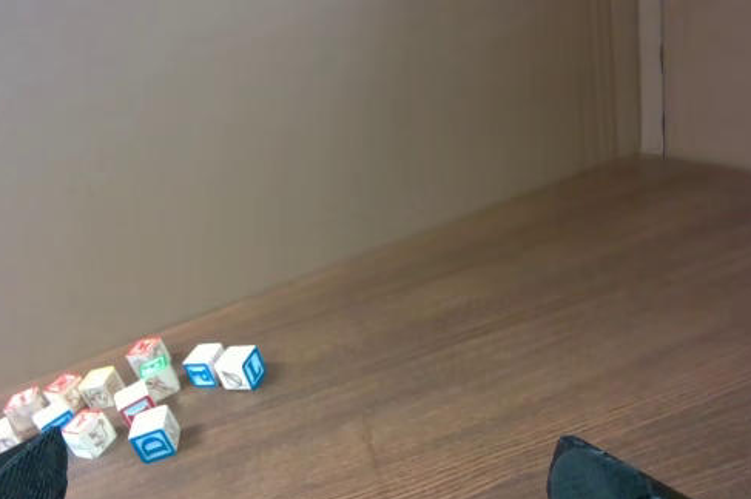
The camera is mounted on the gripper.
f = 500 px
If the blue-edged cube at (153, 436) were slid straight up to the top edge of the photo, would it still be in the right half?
no
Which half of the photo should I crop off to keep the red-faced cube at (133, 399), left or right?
right
